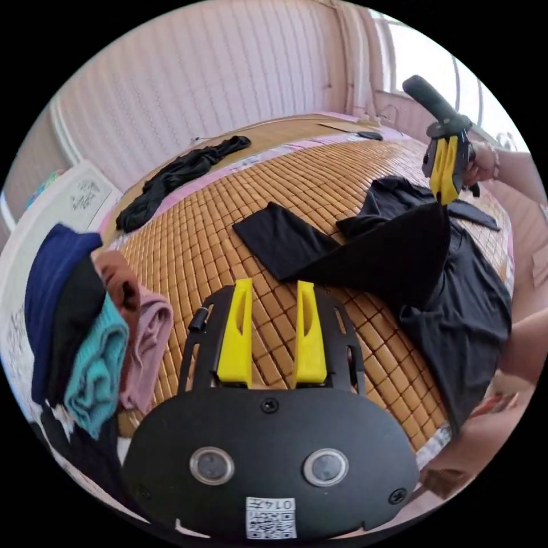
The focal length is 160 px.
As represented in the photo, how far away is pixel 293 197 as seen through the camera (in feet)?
1.206

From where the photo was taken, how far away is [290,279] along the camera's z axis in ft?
0.851

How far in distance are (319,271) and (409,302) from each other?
143mm

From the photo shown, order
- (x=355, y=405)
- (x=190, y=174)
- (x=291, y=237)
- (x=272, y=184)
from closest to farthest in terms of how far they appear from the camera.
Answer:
(x=355, y=405)
(x=291, y=237)
(x=272, y=184)
(x=190, y=174)

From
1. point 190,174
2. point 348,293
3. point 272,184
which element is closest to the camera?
point 348,293

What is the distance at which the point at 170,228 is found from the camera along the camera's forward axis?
40.8cm

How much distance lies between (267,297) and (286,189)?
304 mm

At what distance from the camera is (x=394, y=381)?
0.519ft

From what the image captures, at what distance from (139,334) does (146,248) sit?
12.17 inches

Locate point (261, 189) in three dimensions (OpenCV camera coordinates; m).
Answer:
(-0.041, -0.254, 0.408)

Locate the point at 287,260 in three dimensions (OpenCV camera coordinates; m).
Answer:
(0.020, -0.035, 0.275)

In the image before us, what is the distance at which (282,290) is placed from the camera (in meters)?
0.255

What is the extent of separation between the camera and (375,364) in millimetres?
176

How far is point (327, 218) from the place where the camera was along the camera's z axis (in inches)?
12.43

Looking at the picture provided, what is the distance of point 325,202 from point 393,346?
0.323 metres

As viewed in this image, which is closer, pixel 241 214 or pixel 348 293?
pixel 348 293

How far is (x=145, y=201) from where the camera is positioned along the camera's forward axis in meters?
0.477

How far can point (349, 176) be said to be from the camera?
0.387 m

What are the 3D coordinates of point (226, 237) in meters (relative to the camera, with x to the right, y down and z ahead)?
(-0.106, -0.093, 0.333)

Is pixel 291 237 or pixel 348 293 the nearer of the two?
pixel 348 293

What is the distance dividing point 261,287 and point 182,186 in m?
0.637

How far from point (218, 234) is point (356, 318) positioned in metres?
0.325
